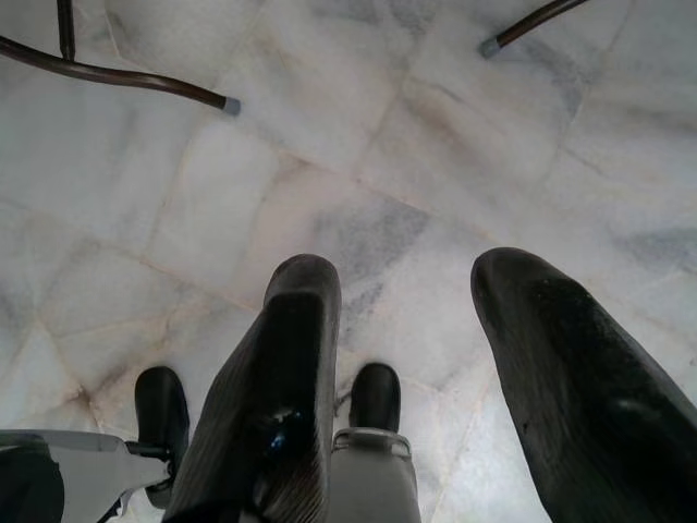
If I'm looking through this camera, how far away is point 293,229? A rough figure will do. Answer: Somewhere near 27in.
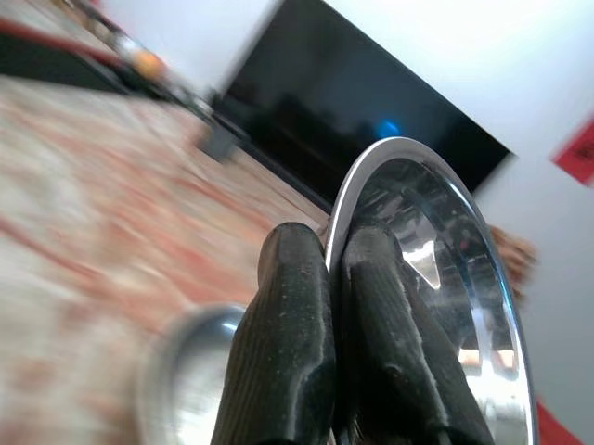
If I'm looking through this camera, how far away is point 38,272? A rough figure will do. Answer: Somewhere near 11in.
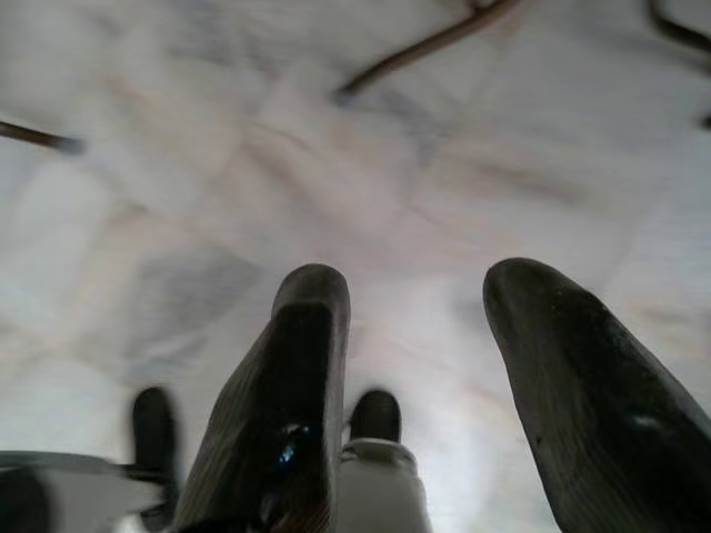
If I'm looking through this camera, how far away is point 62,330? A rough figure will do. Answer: Somewhere near 27in.
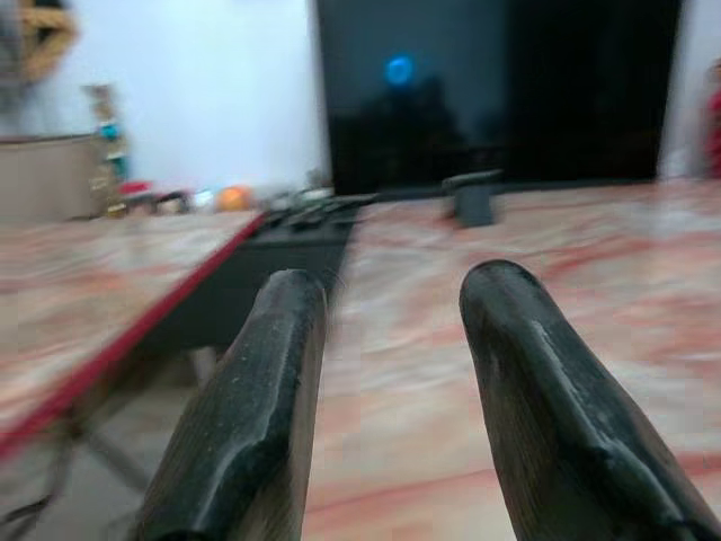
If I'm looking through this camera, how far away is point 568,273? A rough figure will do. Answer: Somewhere near 20in.
